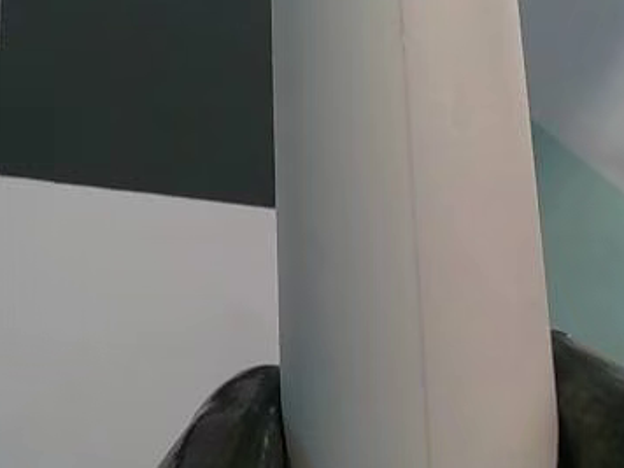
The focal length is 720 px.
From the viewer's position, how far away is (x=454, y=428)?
70 mm

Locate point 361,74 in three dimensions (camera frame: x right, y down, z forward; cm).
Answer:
(0.6, -1.7, 7.9)

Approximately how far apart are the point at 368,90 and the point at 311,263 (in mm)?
20

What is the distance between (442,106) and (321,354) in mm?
30

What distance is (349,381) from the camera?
2.88 inches

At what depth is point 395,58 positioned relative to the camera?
7.9 cm

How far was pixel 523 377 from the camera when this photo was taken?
74 millimetres

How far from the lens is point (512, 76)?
3.28 inches

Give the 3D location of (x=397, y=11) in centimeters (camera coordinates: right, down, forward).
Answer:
(0.9, -2.4, 8.0)

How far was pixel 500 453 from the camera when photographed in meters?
0.07

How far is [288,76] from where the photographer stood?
86 millimetres

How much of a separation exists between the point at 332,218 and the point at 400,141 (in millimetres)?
11

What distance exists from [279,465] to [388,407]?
0.01m

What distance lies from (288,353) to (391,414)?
1.5cm

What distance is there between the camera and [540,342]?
0.08 m

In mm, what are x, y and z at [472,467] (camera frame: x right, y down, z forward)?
(16, 24, 69)

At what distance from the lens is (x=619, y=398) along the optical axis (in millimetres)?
71
